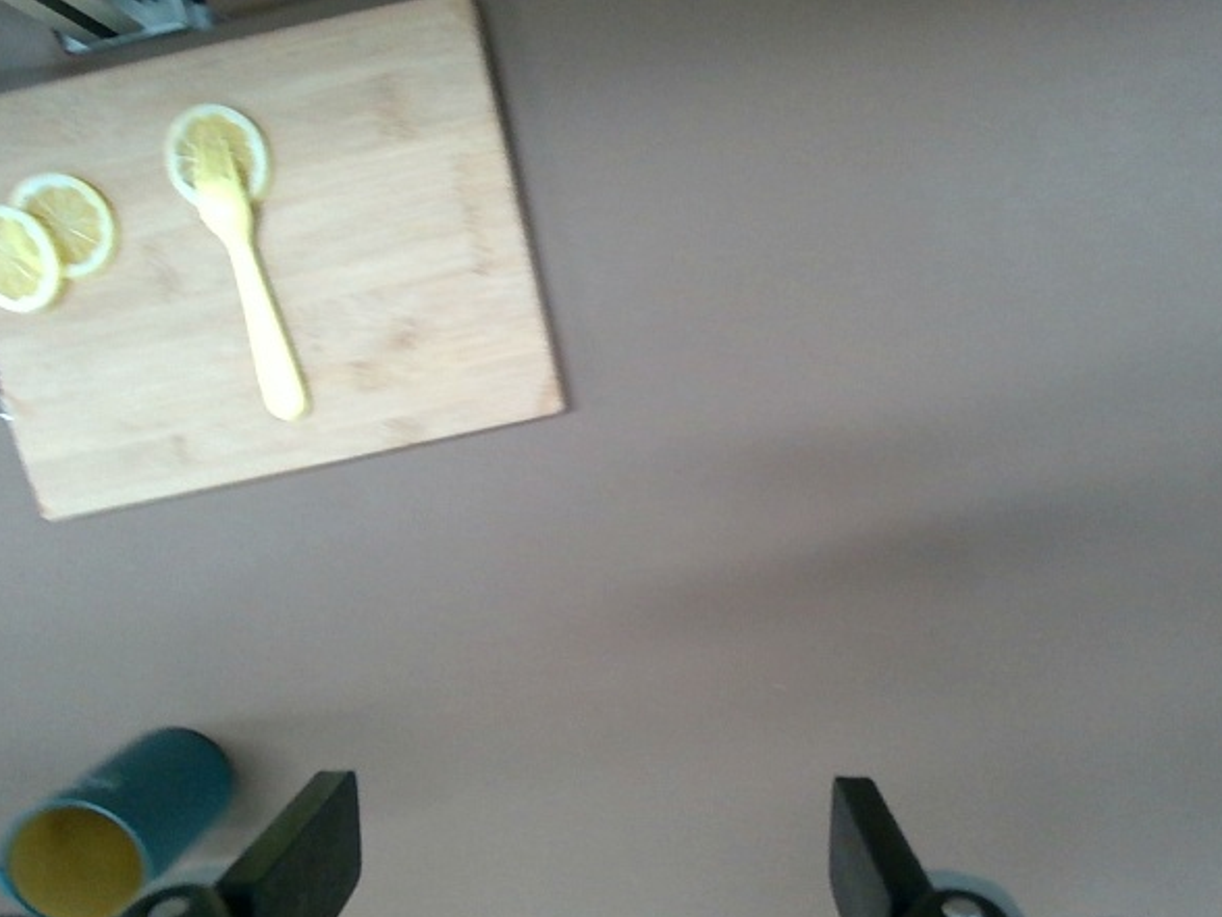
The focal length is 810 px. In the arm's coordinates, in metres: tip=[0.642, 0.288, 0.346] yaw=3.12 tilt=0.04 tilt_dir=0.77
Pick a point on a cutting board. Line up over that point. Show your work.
Cutting board: pixel (277, 287)
Going straight down, the gripper lands at: (650, 515)
Error right in the image ~ -0.217 m
Error up in the image ~ 0.141 m
Image right, in the arm's axes = (cos(yaw), sin(yaw)) = (cos(3.12), sin(3.12)) = (-1.000, 0.022)
Image up, in the arm's axes = (-sin(yaw), cos(yaw)) = (-0.022, -1.000)
Move = error right * image right + error up * image up = -0.217 * (-1.000, 0.022) + 0.141 * (-0.022, -1.000) = (0.214, -0.146) m
Target = tip + move = (0.642, 0.288) + (0.214, -0.146) = (0.856, 0.142) m
Distance to move = sqrt(0.214**2 + (-0.146)**2) = 0.259 m
Already lined up (within 0.02 m)? 0.259 >= 0.02, so no
